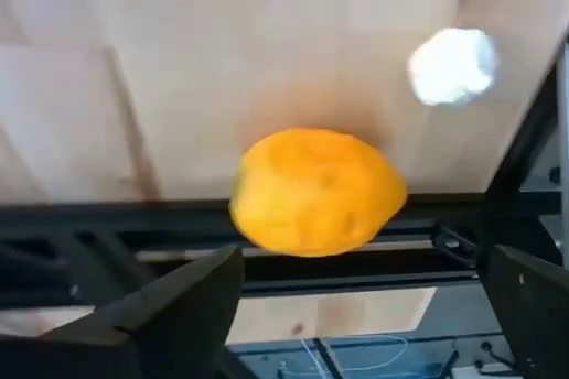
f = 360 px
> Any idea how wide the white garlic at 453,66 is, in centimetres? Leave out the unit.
3.5
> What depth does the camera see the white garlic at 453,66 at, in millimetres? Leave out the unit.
135
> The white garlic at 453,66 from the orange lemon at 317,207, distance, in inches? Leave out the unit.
3.0
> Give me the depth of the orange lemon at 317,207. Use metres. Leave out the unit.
0.139
